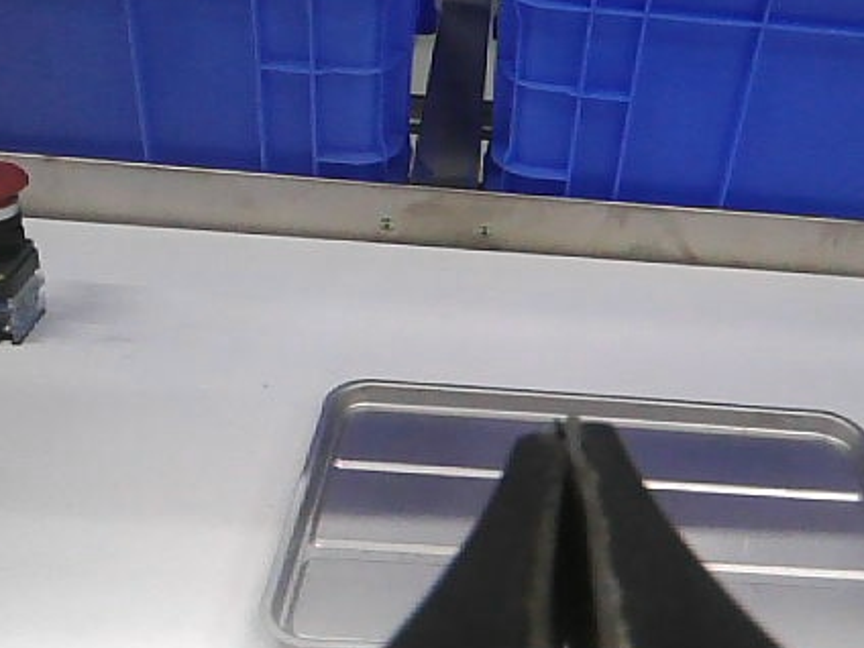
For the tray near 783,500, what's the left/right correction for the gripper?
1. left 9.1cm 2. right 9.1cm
2

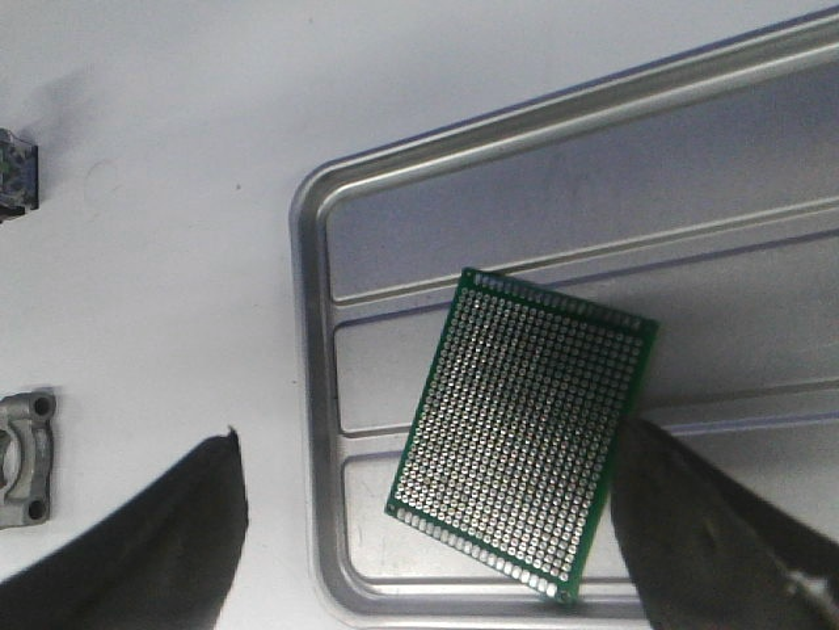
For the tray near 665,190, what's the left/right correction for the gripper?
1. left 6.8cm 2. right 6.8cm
2

